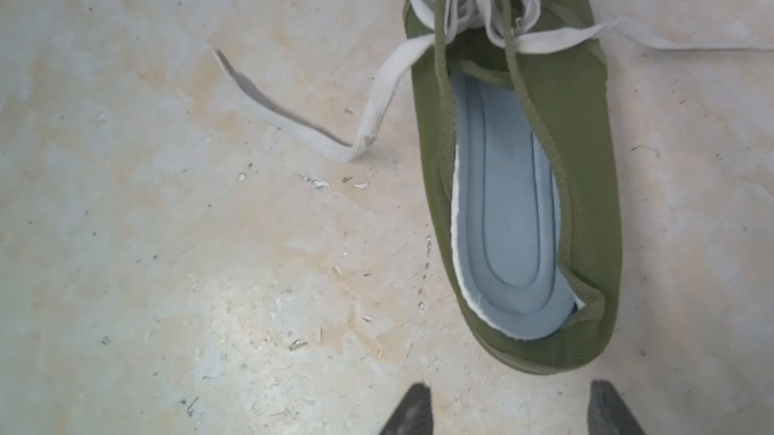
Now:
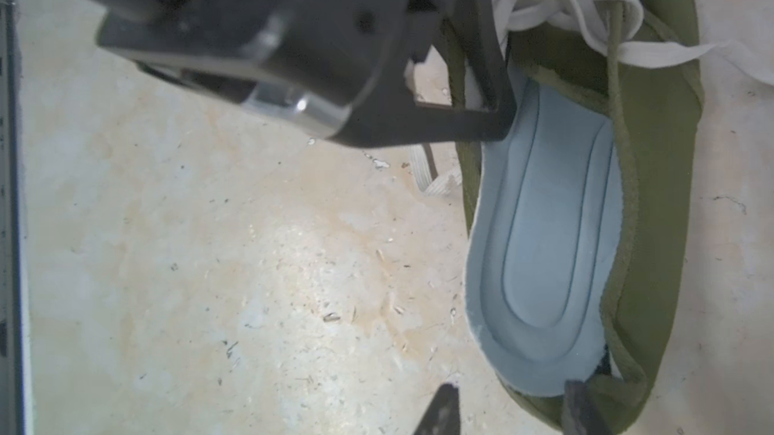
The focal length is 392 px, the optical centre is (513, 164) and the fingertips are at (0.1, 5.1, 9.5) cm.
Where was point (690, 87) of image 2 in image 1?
[595, 57]
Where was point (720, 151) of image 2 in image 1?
[629, 108]
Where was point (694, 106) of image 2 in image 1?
[601, 73]
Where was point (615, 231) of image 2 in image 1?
[557, 195]
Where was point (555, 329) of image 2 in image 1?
[535, 284]
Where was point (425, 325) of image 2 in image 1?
[395, 326]
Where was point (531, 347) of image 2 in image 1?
[521, 303]
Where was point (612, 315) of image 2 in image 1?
[568, 264]
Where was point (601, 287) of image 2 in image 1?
[557, 244]
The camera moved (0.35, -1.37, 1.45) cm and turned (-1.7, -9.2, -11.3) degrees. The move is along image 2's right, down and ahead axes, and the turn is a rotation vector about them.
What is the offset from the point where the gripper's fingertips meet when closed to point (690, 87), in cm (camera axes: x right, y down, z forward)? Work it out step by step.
Same point in image 1: (595, 57)
Lens distortion: small, but non-square pixels can throw off triangulation
Depth ≈ 19.0 cm
Right of the camera ≈ 8.6 cm
Down from the camera ≈ -3.5 cm
From the fingertips = (right, down, depth) - fingertips = (8.6, -3.5, 19.0) - (0.1, 5.1, 9.5) = (8.5, -8.6, 9.5) cm
Would the fingertips close on that exact spot? no
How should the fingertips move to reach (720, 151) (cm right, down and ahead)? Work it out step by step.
Same point in image 1: (629, 108)
Lens distortion: small, but non-square pixels can throw off triangulation
Depth ≈ 20.8 cm
Right of the camera = (x - centre x) · depth / focal length = (720 - 513) · 20.8 / 392 = 11.0 cm
Down from the camera = (y - centre y) · depth / focal length = (151 - 164) · 20.8 / 392 = -0.7 cm
From the fingertips = (right, down, depth) - fingertips = (11.0, -0.7, 20.8) - (0.1, 5.1, 9.5) = (10.9, -5.8, 11.3) cm
Would the fingertips close on that exact spot? no
